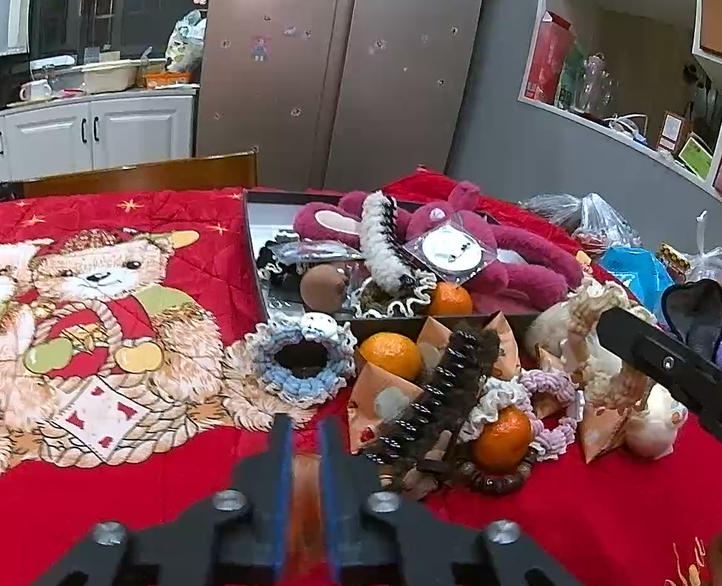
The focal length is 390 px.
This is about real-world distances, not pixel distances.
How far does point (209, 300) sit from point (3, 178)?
1763 millimetres

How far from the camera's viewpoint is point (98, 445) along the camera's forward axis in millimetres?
159

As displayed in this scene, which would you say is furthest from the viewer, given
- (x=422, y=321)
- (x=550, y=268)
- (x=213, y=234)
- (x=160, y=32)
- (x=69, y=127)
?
(x=160, y=32)

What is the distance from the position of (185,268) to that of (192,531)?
0.948 feet

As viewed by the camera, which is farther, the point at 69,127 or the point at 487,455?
the point at 69,127

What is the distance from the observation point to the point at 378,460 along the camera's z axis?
0.175m

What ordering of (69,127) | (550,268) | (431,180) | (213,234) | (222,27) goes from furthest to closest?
(69,127) > (222,27) > (431,180) > (550,268) > (213,234)

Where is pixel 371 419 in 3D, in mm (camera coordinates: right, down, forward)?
(7, 68, 203)

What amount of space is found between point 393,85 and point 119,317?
1.215 metres

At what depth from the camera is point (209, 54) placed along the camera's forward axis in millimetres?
943

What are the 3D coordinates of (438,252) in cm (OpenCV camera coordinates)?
(6.6, -3.4, 32.4)

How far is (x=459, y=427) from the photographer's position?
0.630 feet

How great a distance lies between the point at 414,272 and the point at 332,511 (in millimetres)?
246

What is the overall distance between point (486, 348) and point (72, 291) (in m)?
0.307

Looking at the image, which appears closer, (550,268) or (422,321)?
(422,321)

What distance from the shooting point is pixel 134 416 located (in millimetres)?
182

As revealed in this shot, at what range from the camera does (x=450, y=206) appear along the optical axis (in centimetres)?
37.4

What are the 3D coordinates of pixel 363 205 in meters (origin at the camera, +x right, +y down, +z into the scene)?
(0.004, -0.084, 0.365)

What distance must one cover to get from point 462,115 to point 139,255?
137.4cm

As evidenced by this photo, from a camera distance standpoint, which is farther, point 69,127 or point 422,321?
point 69,127

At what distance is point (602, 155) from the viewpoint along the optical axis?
839 mm

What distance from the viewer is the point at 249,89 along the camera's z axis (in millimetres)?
1055

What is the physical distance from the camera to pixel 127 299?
0.261 meters
